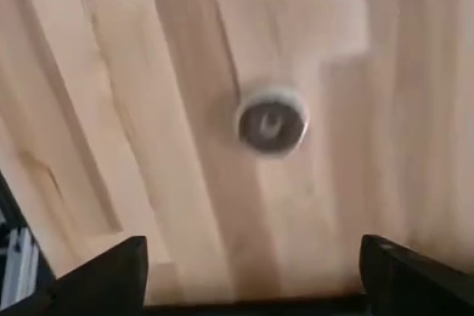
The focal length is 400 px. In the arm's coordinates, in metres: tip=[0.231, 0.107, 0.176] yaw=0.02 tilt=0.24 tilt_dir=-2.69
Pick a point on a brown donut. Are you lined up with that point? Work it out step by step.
Brown donut: pixel (271, 124)
Going straight down, the gripper lands at: (297, 93)
Error right in the picture ≈ -0.015 m
Error up in the picture ≈ -0.018 m
Picture right, in the arm's axes = (cos(yaw), sin(yaw)) = (cos(0.02), sin(0.02)) = (1.000, 0.020)
Picture up, in the arm's axes = (-sin(yaw), cos(yaw)) = (-0.020, 1.000)
Move = error right × picture right + error up × picture up = -0.015 × (1.000, 0.020) + (-0.018) × (-0.020, 1.000) = (-0.015, -0.018) m
New position = tip + move = (0.231, 0.107) + (-0.015, -0.018) = (0.216, 0.089) m
Length of the move = √((-0.015)² + (-0.018)²) = 0.023 m
Lined up (within 0.02 m)? 0.023 ≥ 0.02, so no
